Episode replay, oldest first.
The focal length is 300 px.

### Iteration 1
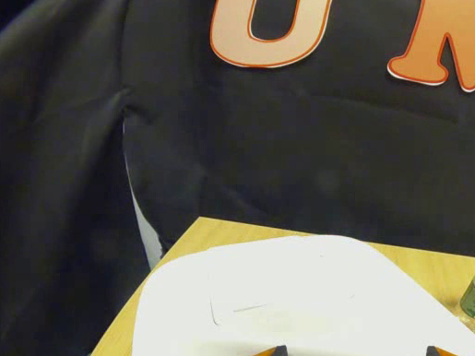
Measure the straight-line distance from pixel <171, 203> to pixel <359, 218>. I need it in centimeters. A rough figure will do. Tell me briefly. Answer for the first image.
Straight line: 57cm.
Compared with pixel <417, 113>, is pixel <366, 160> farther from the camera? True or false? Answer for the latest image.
true

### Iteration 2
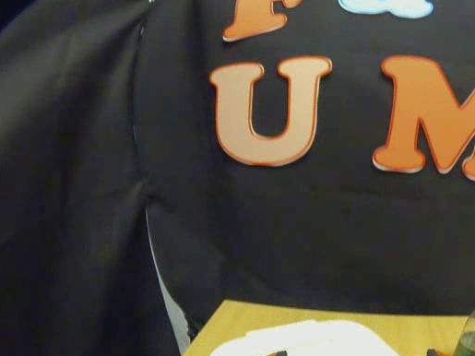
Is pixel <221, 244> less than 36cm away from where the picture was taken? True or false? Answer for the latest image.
false
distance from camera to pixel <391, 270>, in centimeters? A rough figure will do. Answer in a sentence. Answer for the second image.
That's 63cm.
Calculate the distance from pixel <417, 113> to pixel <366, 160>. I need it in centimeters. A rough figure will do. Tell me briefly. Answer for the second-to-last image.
Roughly 16cm.
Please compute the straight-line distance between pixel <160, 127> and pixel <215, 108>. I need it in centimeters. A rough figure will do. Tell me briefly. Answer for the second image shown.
About 19cm apart.
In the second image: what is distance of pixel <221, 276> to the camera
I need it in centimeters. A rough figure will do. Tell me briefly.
Close to 94cm.
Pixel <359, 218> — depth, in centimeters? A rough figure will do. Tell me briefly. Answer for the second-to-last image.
Roughly 65cm.
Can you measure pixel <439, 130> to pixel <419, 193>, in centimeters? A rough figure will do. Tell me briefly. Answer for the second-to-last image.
Around 17cm, point to point.
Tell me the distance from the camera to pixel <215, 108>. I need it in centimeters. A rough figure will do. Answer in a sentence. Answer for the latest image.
I'd say 81cm.
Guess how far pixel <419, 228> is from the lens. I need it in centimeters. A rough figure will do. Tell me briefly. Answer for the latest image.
58cm.
